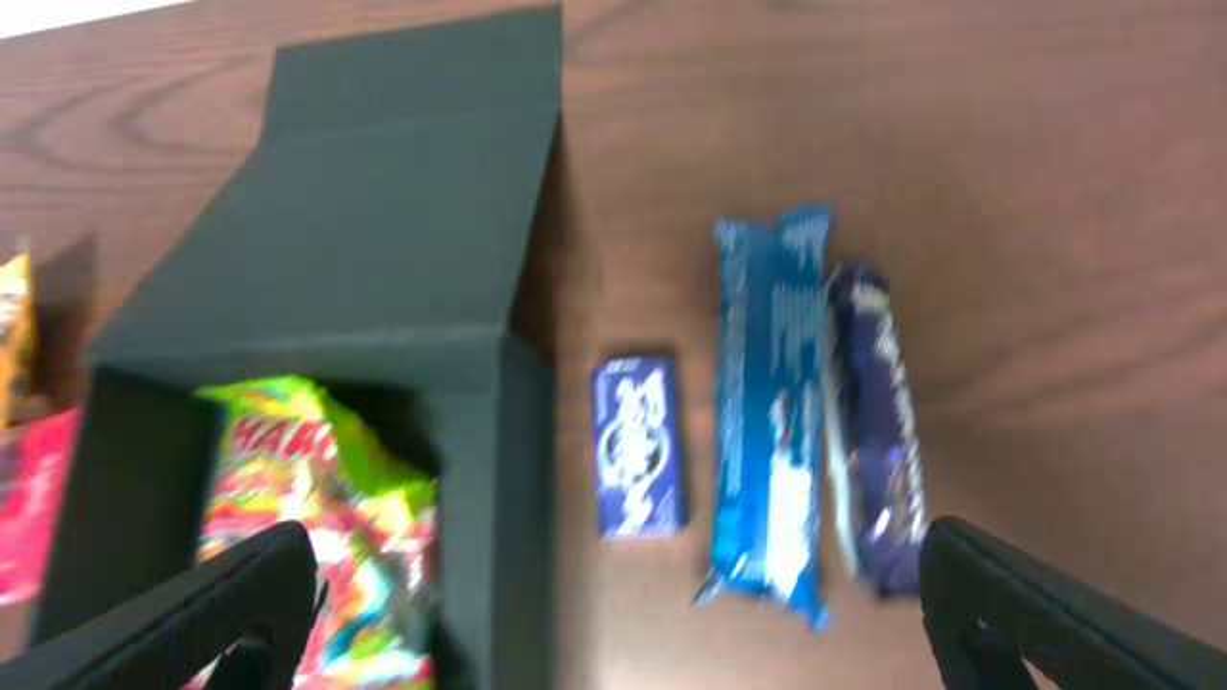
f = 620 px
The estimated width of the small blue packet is 3.9 centimeters.
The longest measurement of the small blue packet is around 8.2 centimeters.
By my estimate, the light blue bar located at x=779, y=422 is 25.6 centimeters from the camera.
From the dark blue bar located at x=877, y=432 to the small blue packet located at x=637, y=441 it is 10.3 centimeters.
